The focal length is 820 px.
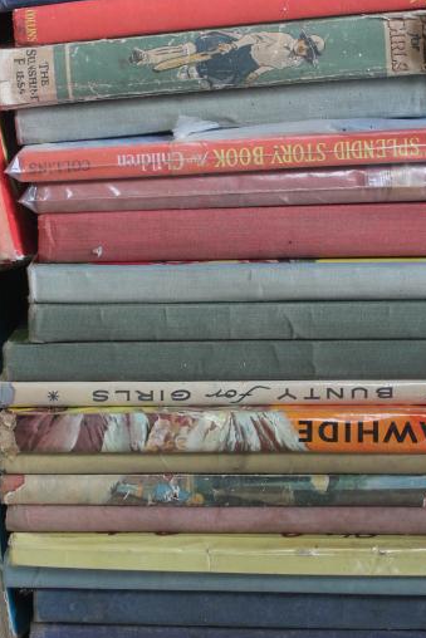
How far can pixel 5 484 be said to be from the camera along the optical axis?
2.24 ft

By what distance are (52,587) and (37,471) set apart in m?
0.11

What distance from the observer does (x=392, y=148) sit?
2.00 ft

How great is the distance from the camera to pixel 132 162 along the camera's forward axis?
0.62 metres

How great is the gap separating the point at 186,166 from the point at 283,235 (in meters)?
0.09

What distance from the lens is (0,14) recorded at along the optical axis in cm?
69

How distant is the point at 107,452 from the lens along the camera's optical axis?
0.68 m

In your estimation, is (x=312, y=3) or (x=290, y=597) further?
(x=290, y=597)

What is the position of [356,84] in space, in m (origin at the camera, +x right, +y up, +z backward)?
(0.11, 0.18, -0.62)

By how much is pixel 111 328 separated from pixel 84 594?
242mm

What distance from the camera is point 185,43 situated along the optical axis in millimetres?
605

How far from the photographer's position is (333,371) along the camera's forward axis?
0.66 metres

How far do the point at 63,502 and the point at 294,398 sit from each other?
0.21 metres

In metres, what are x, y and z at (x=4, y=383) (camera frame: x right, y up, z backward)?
(-0.17, -0.05, -0.66)

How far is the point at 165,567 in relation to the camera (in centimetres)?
69

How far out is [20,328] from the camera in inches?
27.9

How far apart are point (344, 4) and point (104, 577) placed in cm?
50

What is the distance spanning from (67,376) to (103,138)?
195 millimetres

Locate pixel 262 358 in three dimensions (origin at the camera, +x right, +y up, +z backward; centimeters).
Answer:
(4, -3, -66)
